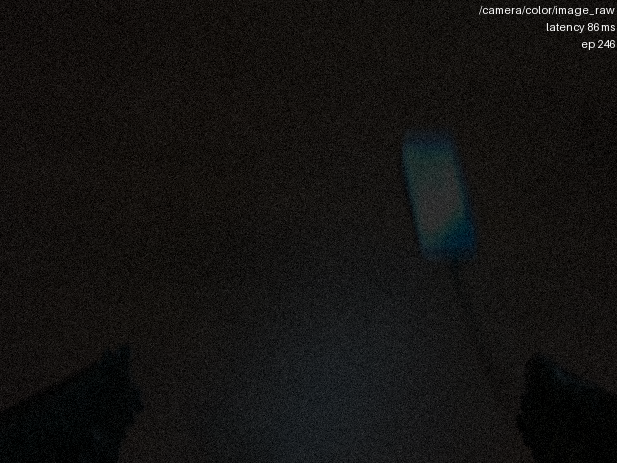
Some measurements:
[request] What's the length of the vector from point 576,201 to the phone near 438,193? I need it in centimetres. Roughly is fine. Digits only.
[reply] 20
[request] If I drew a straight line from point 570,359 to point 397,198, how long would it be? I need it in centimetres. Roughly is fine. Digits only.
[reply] 26
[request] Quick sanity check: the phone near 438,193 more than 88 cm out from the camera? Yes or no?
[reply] No.
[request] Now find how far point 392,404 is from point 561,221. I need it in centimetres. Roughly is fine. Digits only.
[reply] 33
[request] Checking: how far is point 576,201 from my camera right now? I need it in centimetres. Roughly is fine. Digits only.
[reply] 54
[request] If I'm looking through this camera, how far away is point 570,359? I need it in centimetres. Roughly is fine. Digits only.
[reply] 44
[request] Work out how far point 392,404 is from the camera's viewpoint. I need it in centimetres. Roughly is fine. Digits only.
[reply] 41
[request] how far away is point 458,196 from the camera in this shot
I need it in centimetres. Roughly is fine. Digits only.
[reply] 52
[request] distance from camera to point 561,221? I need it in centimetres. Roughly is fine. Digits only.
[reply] 52
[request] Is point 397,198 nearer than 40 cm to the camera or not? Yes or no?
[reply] No.
